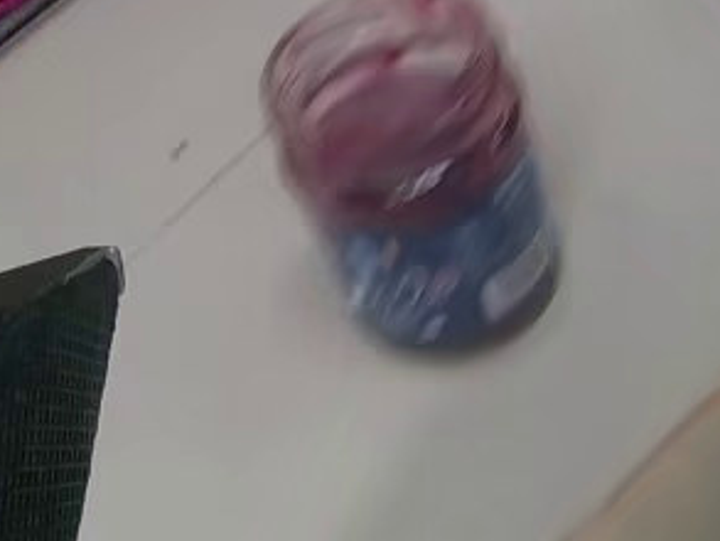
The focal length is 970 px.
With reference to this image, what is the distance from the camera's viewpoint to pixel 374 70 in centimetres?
21.9

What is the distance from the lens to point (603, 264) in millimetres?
263

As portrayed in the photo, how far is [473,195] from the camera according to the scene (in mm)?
225

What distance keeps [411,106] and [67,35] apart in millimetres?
279

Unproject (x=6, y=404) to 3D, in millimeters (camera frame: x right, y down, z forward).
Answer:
(-27, 10, 75)

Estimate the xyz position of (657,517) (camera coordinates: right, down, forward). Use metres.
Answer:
(0.063, 0.052, 0.210)

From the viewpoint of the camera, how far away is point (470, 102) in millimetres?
212

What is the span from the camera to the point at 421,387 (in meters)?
0.257

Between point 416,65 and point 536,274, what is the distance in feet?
0.223

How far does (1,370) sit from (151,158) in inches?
11.46

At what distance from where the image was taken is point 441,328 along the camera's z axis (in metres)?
0.249

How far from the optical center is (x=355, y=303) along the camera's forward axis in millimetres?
248

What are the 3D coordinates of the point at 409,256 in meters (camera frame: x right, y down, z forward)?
(0.012, -0.004, 0.230)

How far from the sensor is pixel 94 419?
10.0 cm

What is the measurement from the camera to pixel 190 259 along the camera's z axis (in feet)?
1.030
